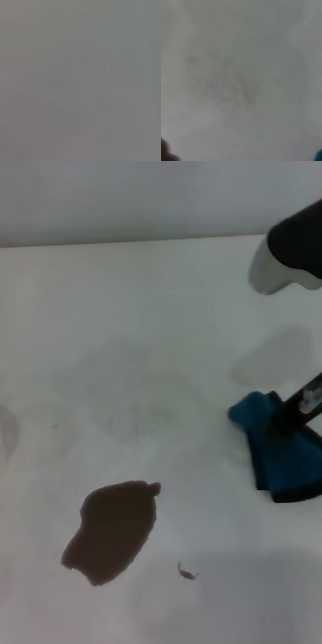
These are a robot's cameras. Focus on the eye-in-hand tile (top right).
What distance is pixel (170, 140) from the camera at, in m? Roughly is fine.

about 0.25 m

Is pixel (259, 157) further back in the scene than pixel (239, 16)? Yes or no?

no

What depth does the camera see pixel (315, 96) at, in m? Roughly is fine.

about 0.24 m

